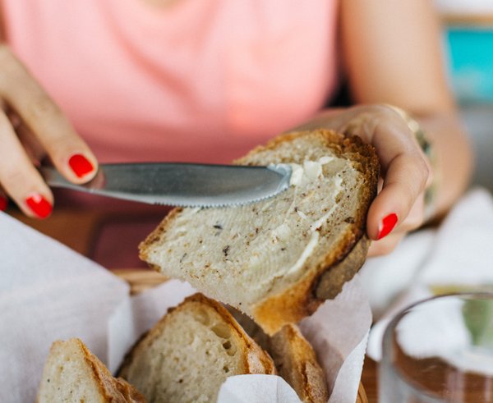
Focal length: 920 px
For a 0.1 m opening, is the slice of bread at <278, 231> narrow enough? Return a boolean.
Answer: True
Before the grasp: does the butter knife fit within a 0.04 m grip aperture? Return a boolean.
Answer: True
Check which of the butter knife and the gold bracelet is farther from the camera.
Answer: The gold bracelet.
